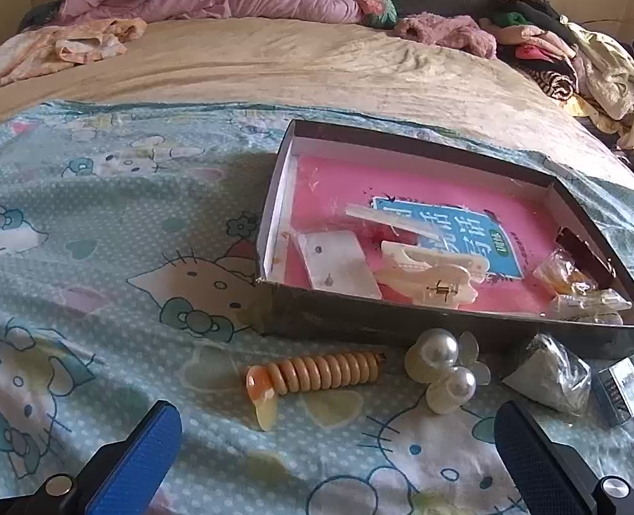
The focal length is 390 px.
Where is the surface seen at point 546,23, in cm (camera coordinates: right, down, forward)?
(104.8, -115.2, 134.5)

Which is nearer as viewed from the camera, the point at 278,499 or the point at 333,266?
the point at 278,499

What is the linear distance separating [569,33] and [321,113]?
1.800m

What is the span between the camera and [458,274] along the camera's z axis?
22.2 cm

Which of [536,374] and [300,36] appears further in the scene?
[300,36]

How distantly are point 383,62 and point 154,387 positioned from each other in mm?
881

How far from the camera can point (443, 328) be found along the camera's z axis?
0.646ft

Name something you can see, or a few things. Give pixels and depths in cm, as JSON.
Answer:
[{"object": "tray", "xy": [461, 320], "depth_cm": 19.2}, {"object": "blanket", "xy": [22, 290], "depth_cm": 19.3}]

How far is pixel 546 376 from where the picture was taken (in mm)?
184

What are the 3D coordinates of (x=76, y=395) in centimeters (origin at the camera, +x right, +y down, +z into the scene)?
(-12.3, 6.5, 15.9)

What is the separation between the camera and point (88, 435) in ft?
0.474

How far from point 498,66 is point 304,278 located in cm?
136.7

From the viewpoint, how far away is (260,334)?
0.684 feet

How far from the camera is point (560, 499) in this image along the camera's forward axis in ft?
0.194

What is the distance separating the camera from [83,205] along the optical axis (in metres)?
0.275

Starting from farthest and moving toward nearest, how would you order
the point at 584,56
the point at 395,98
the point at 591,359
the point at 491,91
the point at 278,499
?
the point at 584,56 → the point at 491,91 → the point at 395,98 → the point at 591,359 → the point at 278,499

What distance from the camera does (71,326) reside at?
0.184 metres

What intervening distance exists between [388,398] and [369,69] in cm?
73.2
